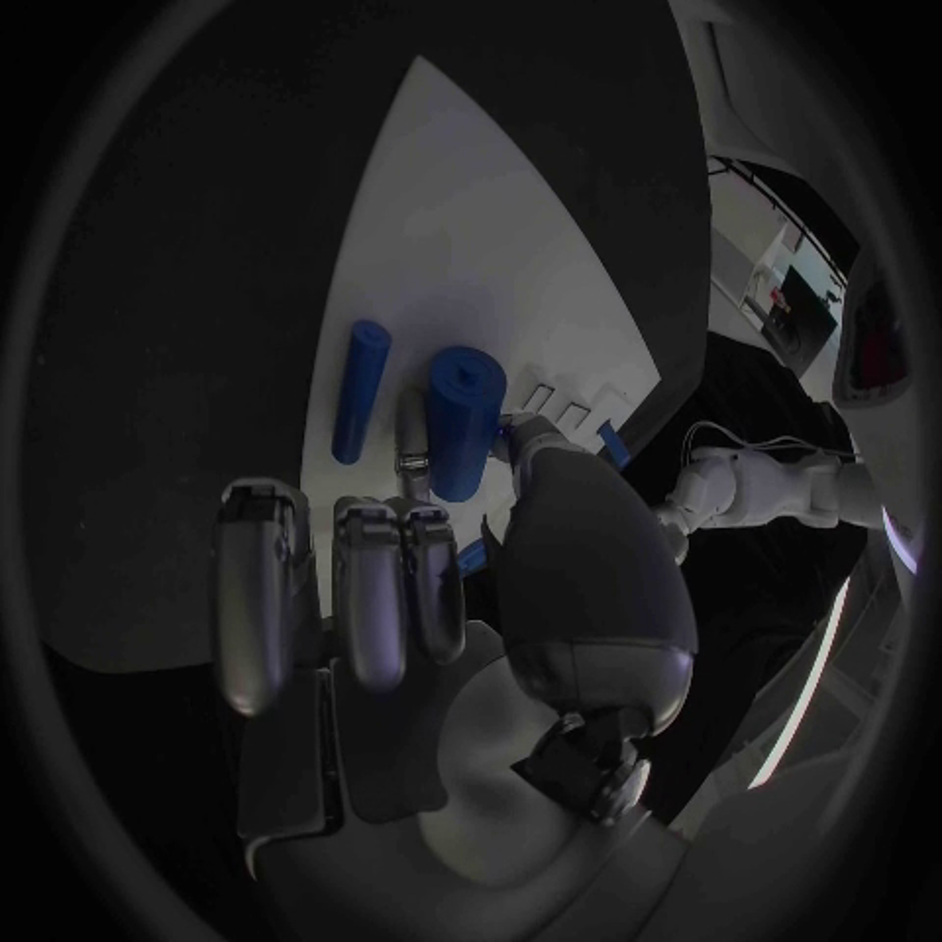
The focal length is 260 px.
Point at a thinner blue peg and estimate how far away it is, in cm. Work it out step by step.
Position in the image: (360, 389)
Endpoints: (342, 464), (374, 324)
Size in the image = √((374 - 342)² + (464 - 324)²) = 144 px
True size ≈ 5.1 cm
Distance = focal length × true size / size in the image = 260 × 5.1 / 144 = 9.2 cm
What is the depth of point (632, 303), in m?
0.15
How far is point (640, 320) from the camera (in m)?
0.17
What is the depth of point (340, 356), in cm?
9.1
